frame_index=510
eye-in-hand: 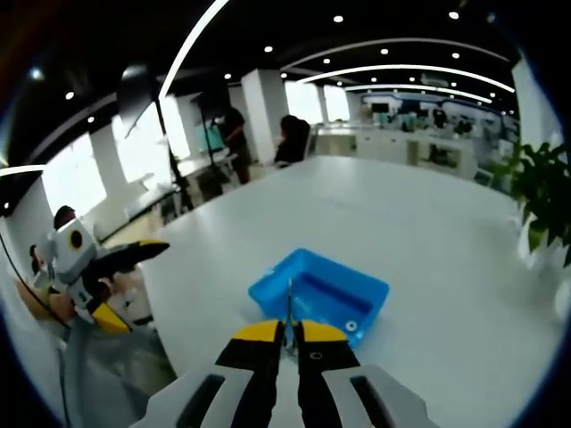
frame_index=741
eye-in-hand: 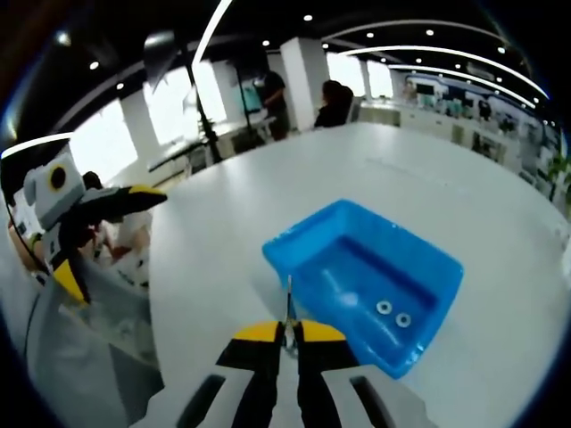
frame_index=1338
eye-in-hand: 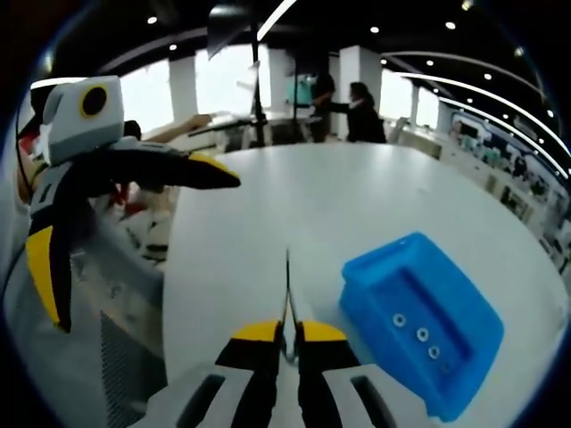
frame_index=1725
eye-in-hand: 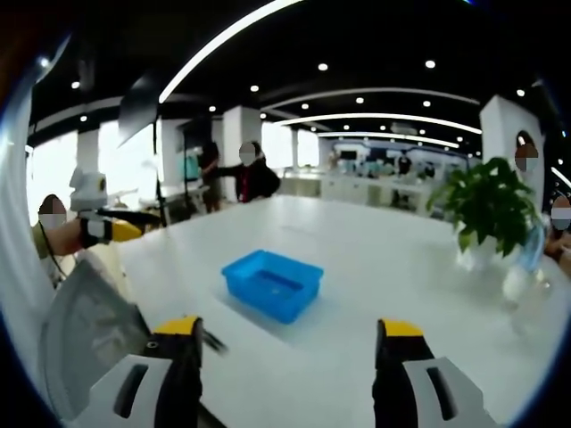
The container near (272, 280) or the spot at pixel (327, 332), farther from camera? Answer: the container near (272, 280)
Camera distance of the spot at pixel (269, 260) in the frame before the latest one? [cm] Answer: 23.0cm
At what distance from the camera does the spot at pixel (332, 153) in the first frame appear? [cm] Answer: 334.3cm
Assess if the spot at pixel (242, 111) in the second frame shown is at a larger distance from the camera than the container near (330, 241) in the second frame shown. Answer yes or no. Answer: yes
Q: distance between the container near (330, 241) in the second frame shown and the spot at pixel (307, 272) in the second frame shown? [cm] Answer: 5.5cm
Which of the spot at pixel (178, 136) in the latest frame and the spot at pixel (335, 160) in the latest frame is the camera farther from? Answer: the spot at pixel (335, 160) in the latest frame
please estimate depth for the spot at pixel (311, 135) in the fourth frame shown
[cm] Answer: 483.5cm
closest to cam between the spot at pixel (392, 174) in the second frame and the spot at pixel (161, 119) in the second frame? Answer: the spot at pixel (392, 174) in the second frame
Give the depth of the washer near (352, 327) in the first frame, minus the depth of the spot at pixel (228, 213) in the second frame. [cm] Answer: -13.3cm
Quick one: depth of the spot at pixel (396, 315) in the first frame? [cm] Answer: 23.3cm
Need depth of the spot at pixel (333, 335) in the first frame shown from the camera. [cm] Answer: 8.1cm
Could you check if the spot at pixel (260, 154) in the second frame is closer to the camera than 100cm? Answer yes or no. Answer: yes
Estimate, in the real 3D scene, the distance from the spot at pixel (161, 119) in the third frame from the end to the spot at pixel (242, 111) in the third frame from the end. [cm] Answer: 243.9cm
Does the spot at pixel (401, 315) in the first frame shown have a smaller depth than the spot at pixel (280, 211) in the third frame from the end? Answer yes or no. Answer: yes
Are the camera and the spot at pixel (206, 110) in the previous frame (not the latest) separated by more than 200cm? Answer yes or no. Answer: yes
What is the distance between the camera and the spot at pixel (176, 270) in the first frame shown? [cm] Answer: 41.2cm
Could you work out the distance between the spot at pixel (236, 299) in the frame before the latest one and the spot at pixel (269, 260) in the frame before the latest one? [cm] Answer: 6.5cm
